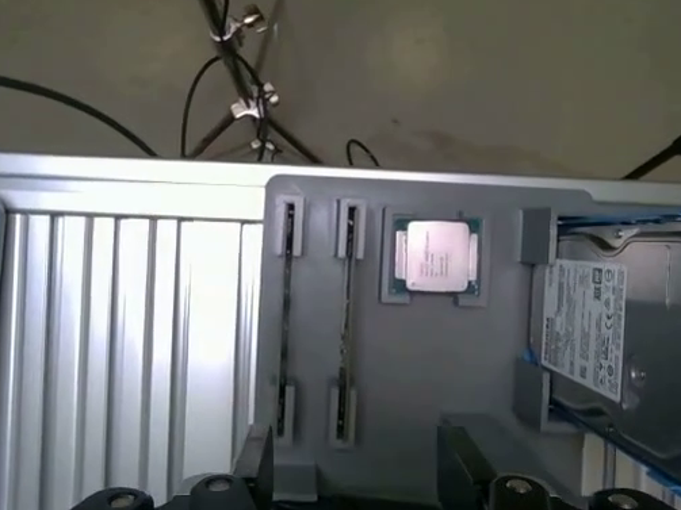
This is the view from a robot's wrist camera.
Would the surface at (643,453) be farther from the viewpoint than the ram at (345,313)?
no
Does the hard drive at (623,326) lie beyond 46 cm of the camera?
no
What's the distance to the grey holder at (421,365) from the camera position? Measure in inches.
approximately 13.2 in
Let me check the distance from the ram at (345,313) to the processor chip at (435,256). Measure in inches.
approximately 2.5 in
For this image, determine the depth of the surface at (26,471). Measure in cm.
approximately 31.8 cm
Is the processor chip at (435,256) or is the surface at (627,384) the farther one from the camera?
the processor chip at (435,256)
